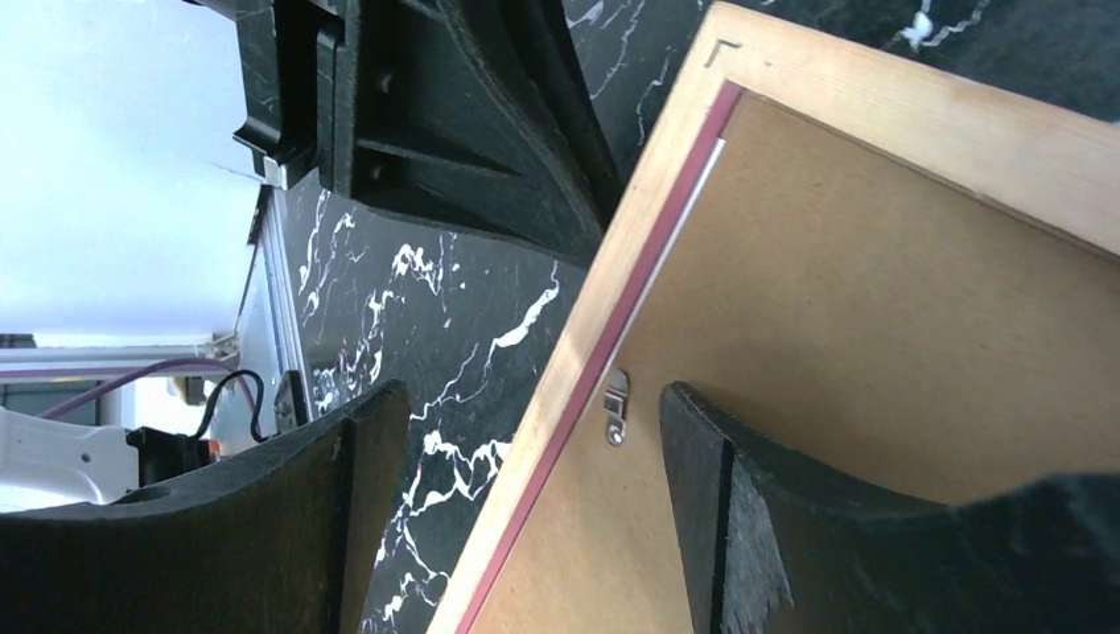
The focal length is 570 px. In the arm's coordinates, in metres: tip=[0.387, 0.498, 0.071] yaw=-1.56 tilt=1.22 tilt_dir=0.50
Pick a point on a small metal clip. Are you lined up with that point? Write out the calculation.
Small metal clip: pixel (616, 395)
Where the gripper would land if lowered vertically: (619, 388)
Offset right in the picture ≈ -0.002 m
Offset up in the picture ≈ -0.002 m
Picture right, in the arm's axes = (cos(yaw), sin(yaw)) = (cos(-1.56), sin(-1.56)) = (0.011, -1.000)
Picture up, in the arm's axes = (-sin(yaw), cos(yaw)) = (1.000, 0.011)
Move = offset right × picture right + offset up × picture up = -0.002 × (0.011, -1.000) + (-0.002) × (1.000, 0.011) = (-0.002, 0.002) m
Target = tip + move = (0.387, 0.498) + (-0.002, 0.002) = (0.385, 0.500) m
Length of the move = √((-0.002)² + 0.002²) = 0.003 m
Lined up (within 0.02 m)? 0.003 < 0.02, so yes
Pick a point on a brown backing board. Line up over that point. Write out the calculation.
Brown backing board: pixel (876, 316)
Where the gripper would land if lowered vertically: (619, 388)
Offset right in the picture ≈ 0.073 m
Offset up in the picture ≈ 0.014 m
Picture right, in the arm's axes = (cos(yaw), sin(yaw)) = (cos(-1.56), sin(-1.56)) = (0.011, -1.000)
Picture up, in the arm's axes = (-sin(yaw), cos(yaw)) = (1.000, 0.011)
Move = offset right × picture right + offset up × picture up = 0.073 × (0.011, -1.000) + 0.014 × (1.000, 0.011) = (0.015, -0.073) m
Target = tip + move = (0.387, 0.498) + (0.015, -0.073) = (0.402, 0.425) m
Length of the move = √(0.015² + (-0.073)²) = 0.075 m
Lined up already (within 0.02 m)? 0.075 ≥ 0.02, so no
